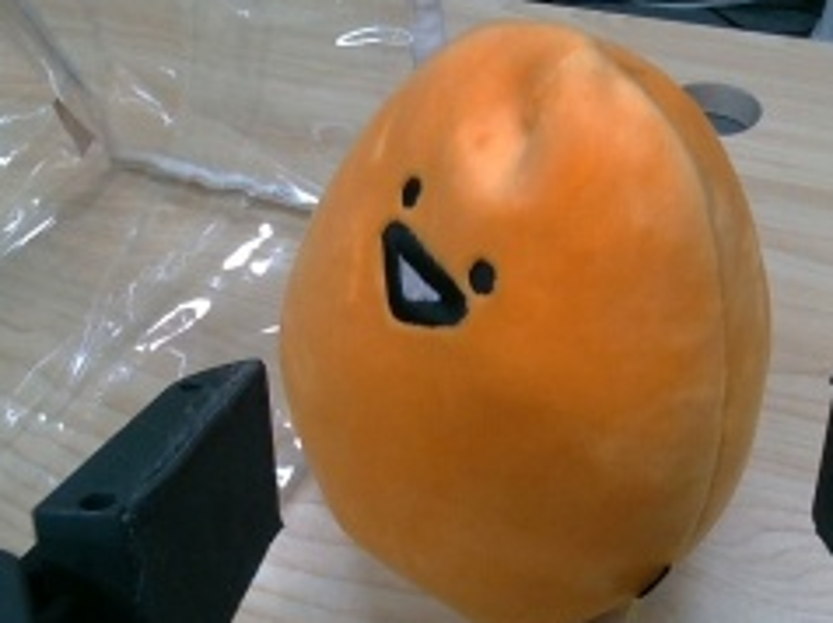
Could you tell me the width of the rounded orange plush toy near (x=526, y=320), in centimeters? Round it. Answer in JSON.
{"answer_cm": 11}

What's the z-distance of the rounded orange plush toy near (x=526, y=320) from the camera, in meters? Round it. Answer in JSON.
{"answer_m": 0.13}

